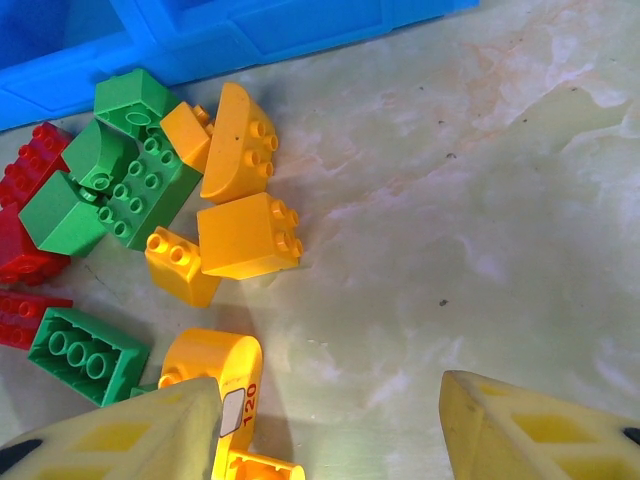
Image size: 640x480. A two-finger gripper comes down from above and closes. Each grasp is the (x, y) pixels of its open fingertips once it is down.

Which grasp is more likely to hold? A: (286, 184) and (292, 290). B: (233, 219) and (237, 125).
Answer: A

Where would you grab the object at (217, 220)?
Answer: [[257, 309], [304, 182]]

